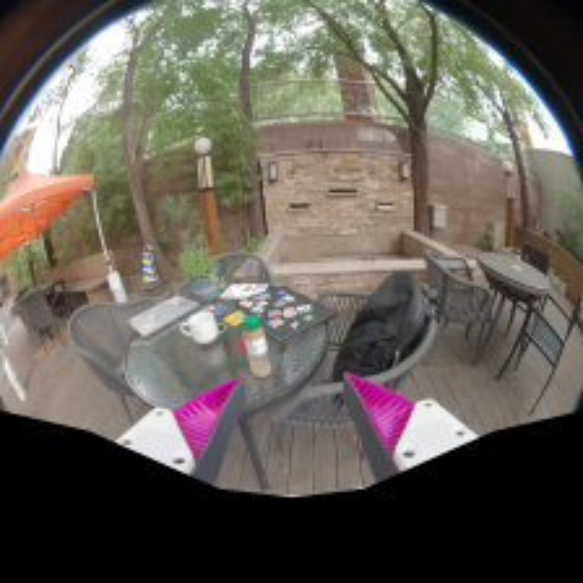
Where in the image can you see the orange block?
no orange block in this image
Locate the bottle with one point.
column 256, row 350
